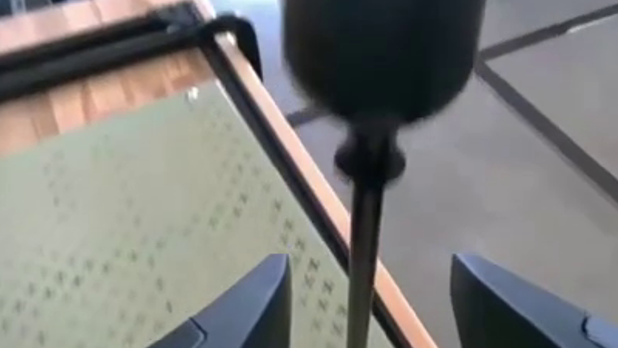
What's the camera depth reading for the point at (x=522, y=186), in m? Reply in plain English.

Maybe 1.57 m.

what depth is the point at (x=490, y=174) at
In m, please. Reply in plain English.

Close to 1.61 m.

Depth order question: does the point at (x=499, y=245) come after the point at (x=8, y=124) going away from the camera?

yes

